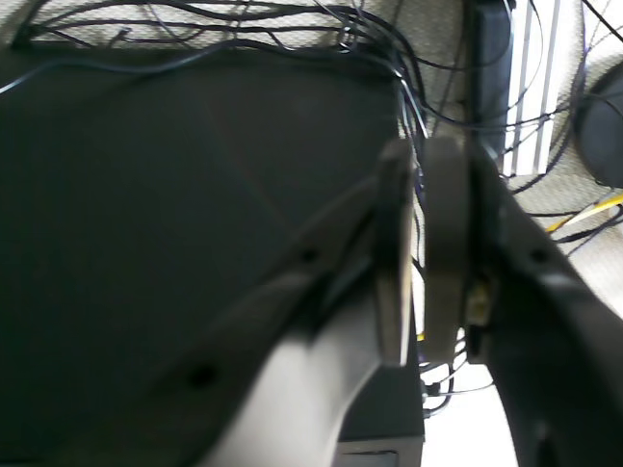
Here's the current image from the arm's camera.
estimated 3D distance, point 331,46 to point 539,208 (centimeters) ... 39.8
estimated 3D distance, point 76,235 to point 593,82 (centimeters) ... 58.8
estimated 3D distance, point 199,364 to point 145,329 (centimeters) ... 28.5
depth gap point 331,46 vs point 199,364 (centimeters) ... 54.3
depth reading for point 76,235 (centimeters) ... 40.6
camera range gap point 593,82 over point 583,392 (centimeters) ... 54.4
